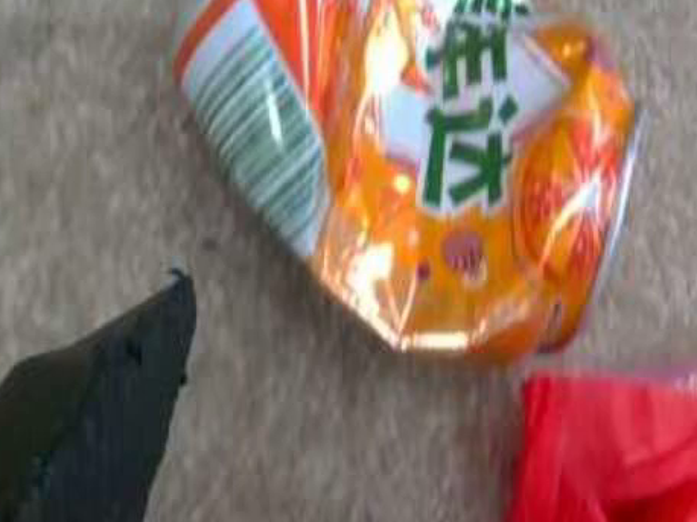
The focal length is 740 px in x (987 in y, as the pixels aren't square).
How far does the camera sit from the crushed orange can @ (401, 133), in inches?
6.8
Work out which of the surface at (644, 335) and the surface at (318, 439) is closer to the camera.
surface at (318, 439)
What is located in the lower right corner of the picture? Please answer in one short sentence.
It is a bright red object with a creased surface, only partly in view.
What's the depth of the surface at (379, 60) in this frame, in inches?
6.8
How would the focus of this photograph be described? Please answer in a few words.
Soft and somewhat blurry
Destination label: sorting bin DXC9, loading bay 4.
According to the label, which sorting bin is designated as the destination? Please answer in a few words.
Sorting bin DXC9
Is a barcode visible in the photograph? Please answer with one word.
Yes
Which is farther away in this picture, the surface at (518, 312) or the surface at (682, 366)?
surface at (682, 366)
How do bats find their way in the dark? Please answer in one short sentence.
Many bats navigate by echolocation, emitting sounds and listening for the echoes.
